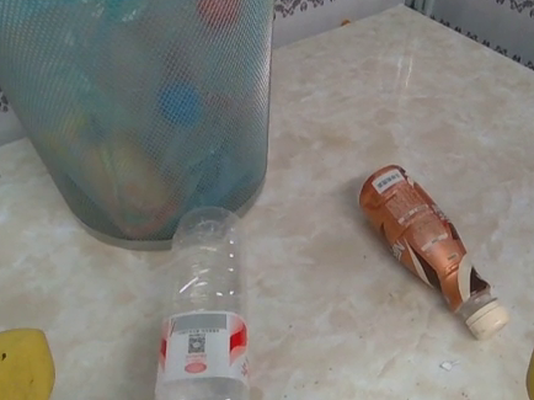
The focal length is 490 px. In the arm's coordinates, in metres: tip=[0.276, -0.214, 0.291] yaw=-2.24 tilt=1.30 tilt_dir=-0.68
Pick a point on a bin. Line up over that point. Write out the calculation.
Bin: at (123, 65)
Going straight down, the gripper lands: below the picture
Offset right in the picture ~ -0.100 m
Offset up in the picture ~ 0.222 m
Picture right, in the arm's axes = (cos(yaw), sin(yaw)) = (cos(-2.24), sin(-2.24)) = (-0.620, -0.784)
Picture up, in the arm's axes = (-sin(yaw), cos(yaw)) = (0.784, -0.620)
Move = offset right * picture right + offset up * picture up = -0.100 * (-0.620, -0.784) + 0.222 * (0.784, -0.620) = (0.236, -0.059) m
Goal = tip + move = (0.276, -0.214) + (0.236, -0.059) = (0.512, -0.273) m
Length of the move = sqrt(0.236**2 + (-0.059)**2) = 0.243 m
Lined up before moving (within 0.02 m)? 0.243 >= 0.02, so no
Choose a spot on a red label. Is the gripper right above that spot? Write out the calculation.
Red label: at (202, 330)
Going straight down, the gripper lands: below the picture
Offset right in the picture ~ -0.054 m
Offset up in the picture ~ 0.132 m
Picture right, in the arm's axes = (cos(yaw), sin(yaw)) = (cos(-2.24), sin(-2.24)) = (-0.620, -0.784)
Picture up, in the arm's axes = (-sin(yaw), cos(yaw)) = (0.784, -0.620)
Move = offset right * picture right + offset up * picture up = -0.054 * (-0.620, -0.784) + 0.132 * (0.784, -0.620) = (0.137, -0.040) m
Goal = tip + move = (0.276, -0.214) + (0.137, -0.040) = (0.413, -0.254) m
Length of the move = sqrt(0.137**2 + (-0.040)**2) = 0.143 m
Lined up (within 0.02 m)? 0.143 >= 0.02, so no
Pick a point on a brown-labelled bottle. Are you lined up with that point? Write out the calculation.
Brown-labelled bottle: at (423, 243)
Going straight down, the gripper lands: below the picture
Offset right in the picture ~ 0.119 m
Offset up in the picture ~ 0.220 m
Picture right, in the arm's axes = (cos(yaw), sin(yaw)) = (cos(-2.24), sin(-2.24)) = (-0.620, -0.784)
Picture up, in the arm's axes = (-sin(yaw), cos(yaw)) = (0.784, -0.620)
Move = offset right * picture right + offset up * picture up = 0.119 * (-0.620, -0.784) + 0.220 * (0.784, -0.620) = (0.099, -0.230) m
Goal = tip + move = (0.276, -0.214) + (0.099, -0.230) = (0.375, -0.444) m
Length of the move = sqrt(0.099**2 + (-0.230)**2) = 0.250 m
Lined up (within 0.02 m)? 0.250 >= 0.02, so no
